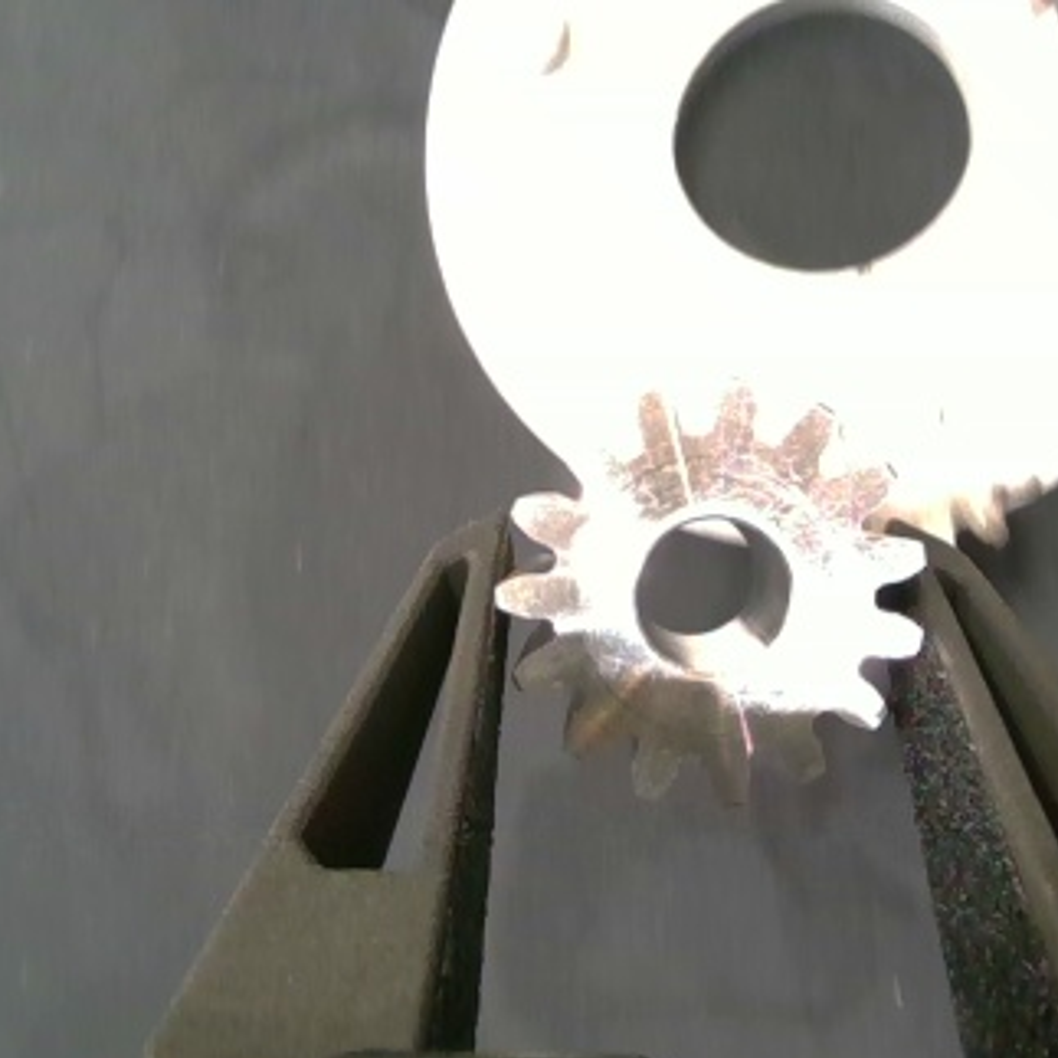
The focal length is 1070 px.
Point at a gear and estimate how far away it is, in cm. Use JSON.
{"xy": [715, 692], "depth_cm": 10.5}
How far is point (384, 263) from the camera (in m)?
0.202
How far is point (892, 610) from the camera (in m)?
0.110
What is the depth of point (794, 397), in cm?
10.3
